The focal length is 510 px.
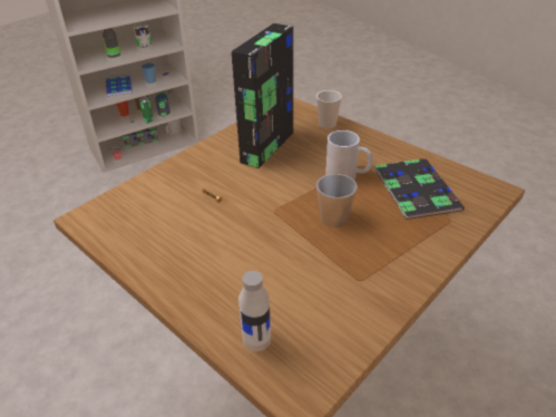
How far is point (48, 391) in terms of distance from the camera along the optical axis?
68.38 inches

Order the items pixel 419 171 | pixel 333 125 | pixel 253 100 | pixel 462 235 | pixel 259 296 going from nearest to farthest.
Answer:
pixel 259 296 → pixel 462 235 → pixel 253 100 → pixel 419 171 → pixel 333 125

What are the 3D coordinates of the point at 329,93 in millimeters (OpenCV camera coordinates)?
(139, -312, 1368)

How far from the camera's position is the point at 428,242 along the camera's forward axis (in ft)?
3.371

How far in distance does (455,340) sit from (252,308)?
1.340m

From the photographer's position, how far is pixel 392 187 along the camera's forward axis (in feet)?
3.762

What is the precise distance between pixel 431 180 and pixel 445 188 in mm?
40

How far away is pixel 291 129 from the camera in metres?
1.341

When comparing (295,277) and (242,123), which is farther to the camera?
(242,123)

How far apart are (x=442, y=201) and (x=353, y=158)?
0.214m

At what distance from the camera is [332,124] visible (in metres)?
1.370

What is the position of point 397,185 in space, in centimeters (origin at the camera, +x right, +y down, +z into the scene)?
(27.0, -5.2, 115.3)

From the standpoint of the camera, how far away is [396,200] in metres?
1.122

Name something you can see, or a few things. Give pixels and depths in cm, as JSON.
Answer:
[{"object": "cup", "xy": [328, 107], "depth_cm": 132.7}, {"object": "book", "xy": [418, 188], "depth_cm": 114.2}, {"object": "mug", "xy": [345, 155], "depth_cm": 112.8}, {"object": "box", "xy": [263, 93], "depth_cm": 114.1}]

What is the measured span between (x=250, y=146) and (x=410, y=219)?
1.333ft

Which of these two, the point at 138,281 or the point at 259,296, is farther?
the point at 138,281

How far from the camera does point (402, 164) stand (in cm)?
121.6

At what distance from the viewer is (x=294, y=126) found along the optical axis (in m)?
1.388
